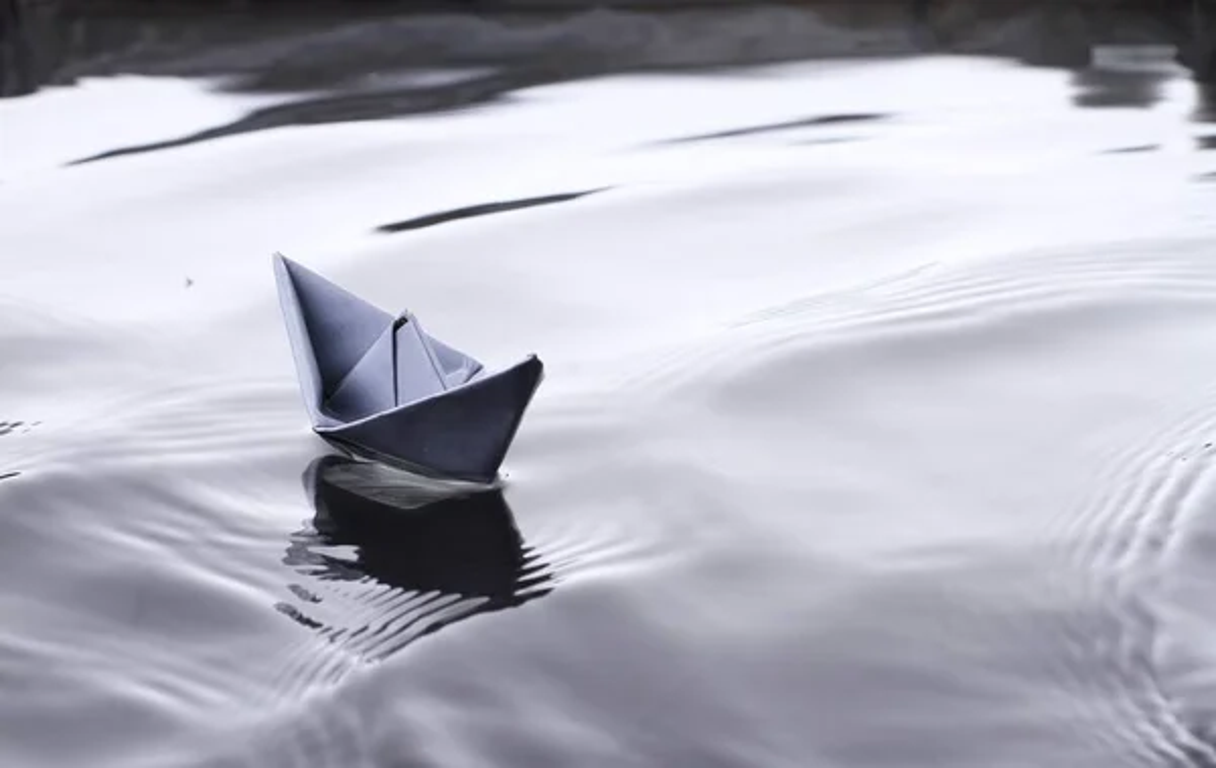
Tell me how far it is between the surface at (562, 333) and the surface at (779, 487).
Approximately 32 cm.

Tell me how far it is between the paper boat at (398, 384) and the surface at (355, 610).
Approximately 17 cm.

please estimate depth for the paper boat at (398, 384)
Approximately 167 cm.

Depth of the surface at (562, 333) from the viewer?
Approximately 198 cm.

